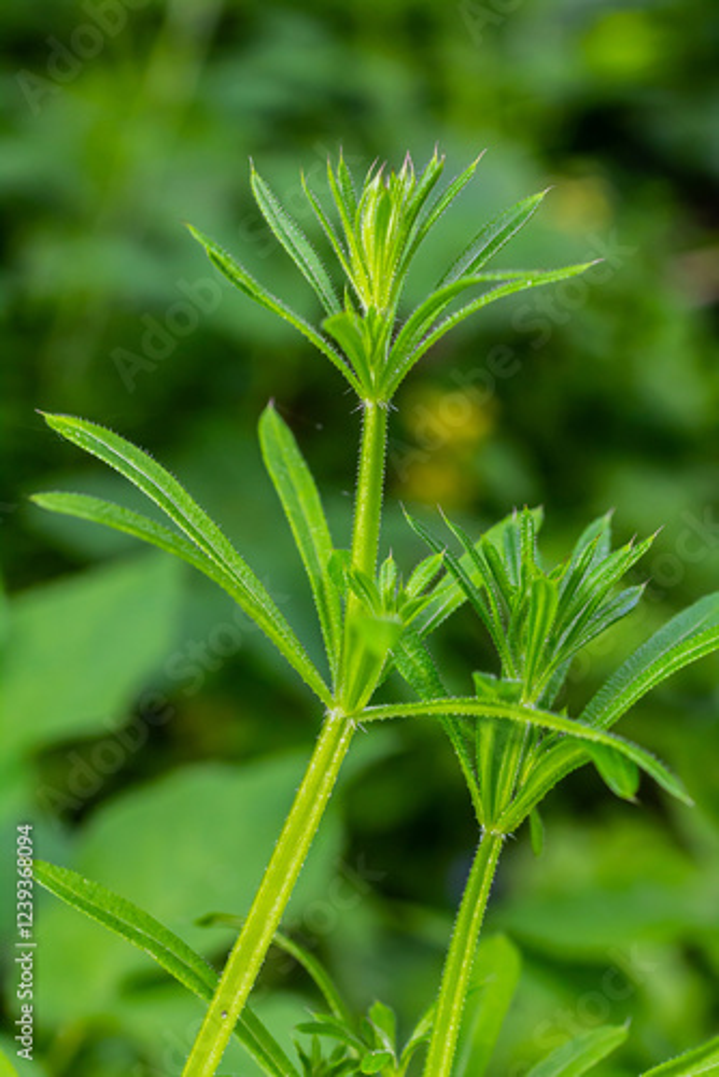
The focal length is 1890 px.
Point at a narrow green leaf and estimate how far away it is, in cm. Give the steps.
Location: (534, 720)
Endpoints: (362, 711), (689, 798)
Span in the image = √((689 − 362)² + (798 − 711)²) = 338 px
Physical span ≈ 3.6 cm
Distance = focal length × physical span ÷ span in the image = 1890 × 3.6 ÷ 338 = 20.1 cm
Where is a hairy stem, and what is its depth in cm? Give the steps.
Location: (369, 487)
Endpoints: (364, 571), (375, 403)
Span in the image = √((375 − 364)² + (571 − 403)²) = 168 px
Physical span ≈ 1.9 cm
Distance = focal length × physical span ÷ span in the image = 1890 × 1.9 ÷ 168 = 21.4 cm
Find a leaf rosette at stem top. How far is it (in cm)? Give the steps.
Location: (384, 270)
Endpoints: (229, 278), (586, 266)
Span in the image = √((586 − 229)² + (278 − 266)²) = 357 px
Physical span ≈ 4.2 cm
Distance = focal length × physical span ÷ span in the image = 1890 × 4.2 ÷ 357 = 22.2 cm
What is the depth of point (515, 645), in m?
0.226
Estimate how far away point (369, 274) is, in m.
0.227
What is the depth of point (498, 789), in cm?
22.0
